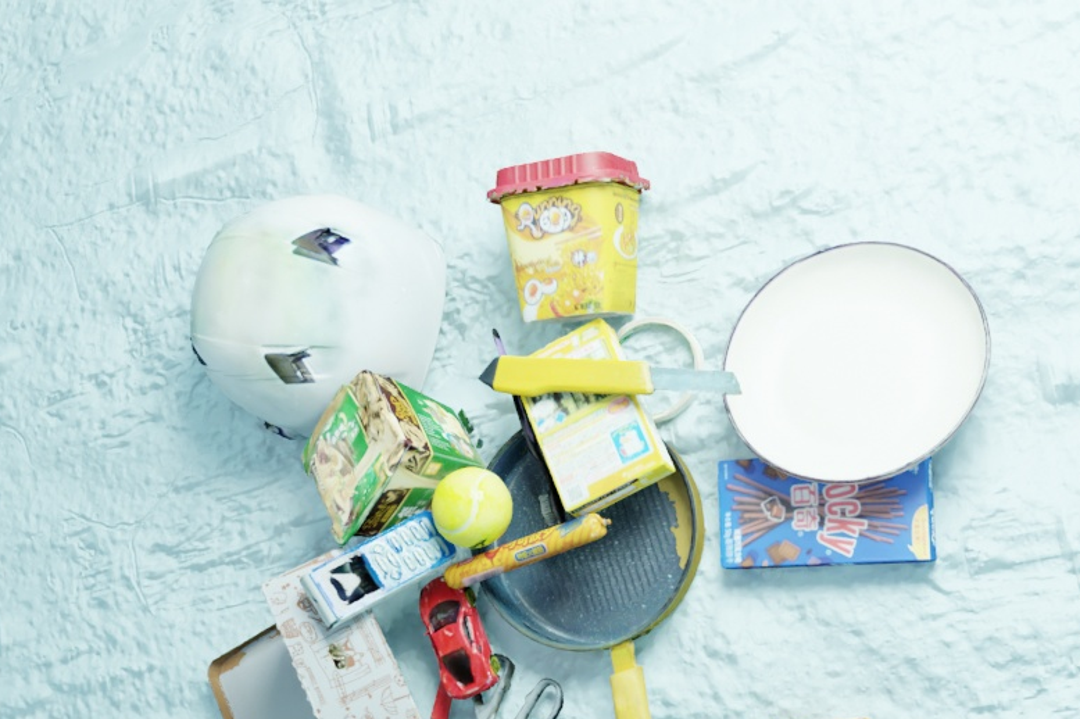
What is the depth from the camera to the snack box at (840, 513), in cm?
96.0
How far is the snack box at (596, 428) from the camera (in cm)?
100.7
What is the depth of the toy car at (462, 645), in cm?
107.5
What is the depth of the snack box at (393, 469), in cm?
107.5
